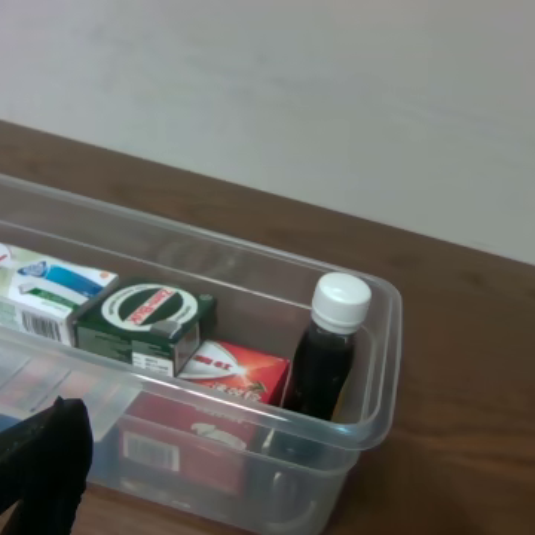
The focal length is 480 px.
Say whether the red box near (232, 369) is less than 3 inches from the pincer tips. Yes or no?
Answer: No.
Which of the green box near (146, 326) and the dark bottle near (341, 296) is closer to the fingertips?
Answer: The dark bottle.
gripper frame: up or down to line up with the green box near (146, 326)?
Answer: Down.
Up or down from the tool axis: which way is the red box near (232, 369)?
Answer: Down.
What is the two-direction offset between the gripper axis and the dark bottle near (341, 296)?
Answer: Right 0.2 inches and down 1.8 inches.
